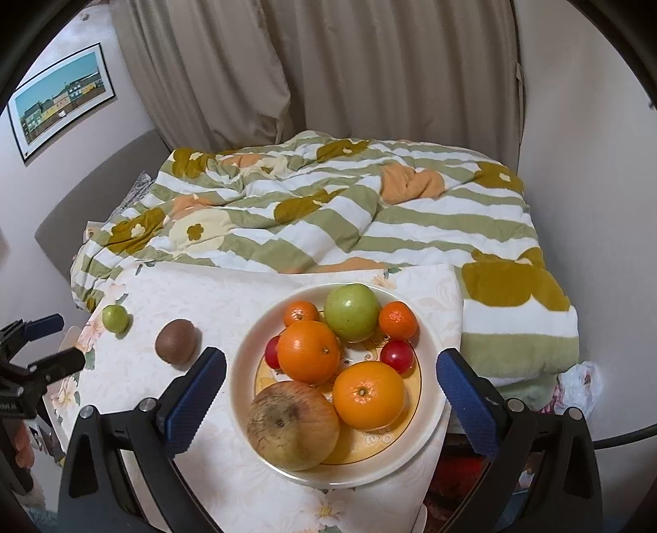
The spot at [283, 386] and the spot at [488, 201]: which one is nearer to the camera?
[A] the spot at [488, 201] [B] the spot at [283, 386]
B

Estimate depth: the spot at [456, 233].
[A] 1161 millimetres [B] 580 millimetres
B

What's the distance from my viewpoint to the spot at [400, 146]?
[A] 3046 millimetres [B] 955 millimetres [C] 2069 millimetres [D] 1406 millimetres
B

Does the gap between the lens and the spot at [413, 384] exceed 300 millimetres?
[A] Yes [B] No
B

